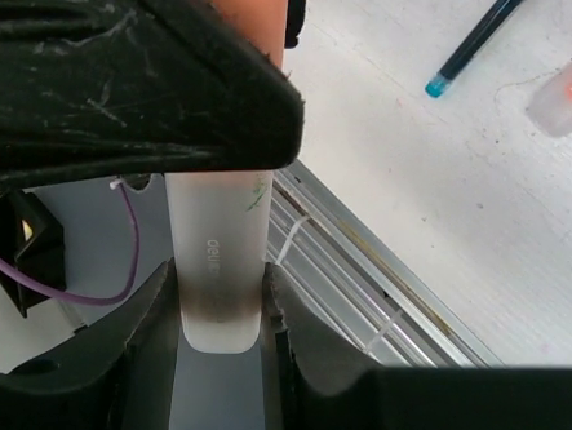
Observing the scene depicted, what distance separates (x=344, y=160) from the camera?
35.1cm

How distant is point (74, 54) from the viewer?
0.069m

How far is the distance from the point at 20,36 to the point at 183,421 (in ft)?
2.258

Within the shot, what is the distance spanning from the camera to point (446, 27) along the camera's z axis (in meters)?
0.276

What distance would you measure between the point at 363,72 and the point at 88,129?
0.871 feet

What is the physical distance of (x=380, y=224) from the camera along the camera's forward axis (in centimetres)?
34.9

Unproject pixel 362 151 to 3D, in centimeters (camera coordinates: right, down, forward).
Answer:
(5.0, -4.2, 33.9)

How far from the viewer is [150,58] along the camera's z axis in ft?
0.230

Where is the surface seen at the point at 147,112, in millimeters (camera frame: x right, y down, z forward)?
(-21, -16, 76)

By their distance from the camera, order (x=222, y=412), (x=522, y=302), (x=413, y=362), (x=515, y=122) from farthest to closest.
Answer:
(x=222, y=412)
(x=413, y=362)
(x=522, y=302)
(x=515, y=122)

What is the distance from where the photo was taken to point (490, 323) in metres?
0.318

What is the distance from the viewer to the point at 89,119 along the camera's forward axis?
75 mm

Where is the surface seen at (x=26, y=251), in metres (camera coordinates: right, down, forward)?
(-0.376, 0.052, 0.702)

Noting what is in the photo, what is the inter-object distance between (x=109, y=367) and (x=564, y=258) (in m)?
0.267

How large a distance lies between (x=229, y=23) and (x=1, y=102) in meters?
0.036

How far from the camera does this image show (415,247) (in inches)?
13.23

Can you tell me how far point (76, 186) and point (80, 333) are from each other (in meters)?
0.631

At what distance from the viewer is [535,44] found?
25.1 cm

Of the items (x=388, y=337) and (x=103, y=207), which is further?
(x=103, y=207)

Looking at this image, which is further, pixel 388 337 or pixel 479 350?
pixel 388 337

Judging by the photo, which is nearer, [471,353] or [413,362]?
[471,353]

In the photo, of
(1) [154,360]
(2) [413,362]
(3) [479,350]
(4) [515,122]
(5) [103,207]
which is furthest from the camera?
(5) [103,207]

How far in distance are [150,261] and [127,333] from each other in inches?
20.60
